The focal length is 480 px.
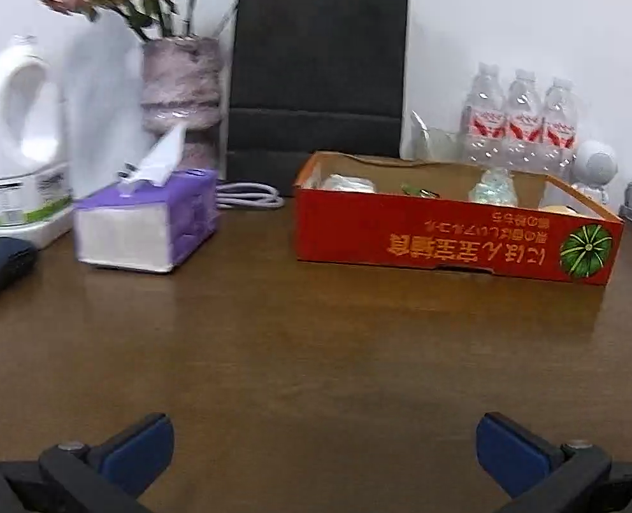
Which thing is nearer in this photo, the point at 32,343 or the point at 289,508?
the point at 289,508

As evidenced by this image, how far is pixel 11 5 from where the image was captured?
0.734 m

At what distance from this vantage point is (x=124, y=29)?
2.445 ft

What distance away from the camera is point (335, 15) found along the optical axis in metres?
0.617

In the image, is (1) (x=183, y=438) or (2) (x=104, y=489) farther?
(1) (x=183, y=438)

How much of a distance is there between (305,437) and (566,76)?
75.0 centimetres

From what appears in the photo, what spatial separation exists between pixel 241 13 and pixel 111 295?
1.501 feet

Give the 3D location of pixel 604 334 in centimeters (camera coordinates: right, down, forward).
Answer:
(23.7, 5.9, 33.6)

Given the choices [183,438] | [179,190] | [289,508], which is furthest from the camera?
[179,190]

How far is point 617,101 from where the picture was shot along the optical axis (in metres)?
0.691

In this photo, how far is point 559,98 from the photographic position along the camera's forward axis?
2.229 feet

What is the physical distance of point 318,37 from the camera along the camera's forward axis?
627 mm

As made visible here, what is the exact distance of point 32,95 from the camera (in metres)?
0.449

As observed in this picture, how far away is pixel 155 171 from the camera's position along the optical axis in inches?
16.43

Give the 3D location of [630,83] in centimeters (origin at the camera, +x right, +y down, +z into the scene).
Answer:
(55.3, -32.3, 67.5)

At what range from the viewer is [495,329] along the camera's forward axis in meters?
0.343

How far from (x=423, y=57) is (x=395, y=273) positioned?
456mm

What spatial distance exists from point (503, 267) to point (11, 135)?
0.526 metres

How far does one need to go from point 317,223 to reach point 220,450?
0.254 m

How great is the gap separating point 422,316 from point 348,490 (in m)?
0.182

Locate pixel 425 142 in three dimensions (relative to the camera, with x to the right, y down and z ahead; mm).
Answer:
(175, -187, 743)

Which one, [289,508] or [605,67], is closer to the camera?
[289,508]

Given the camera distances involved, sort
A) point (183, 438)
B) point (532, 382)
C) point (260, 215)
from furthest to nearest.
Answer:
point (260, 215), point (532, 382), point (183, 438)
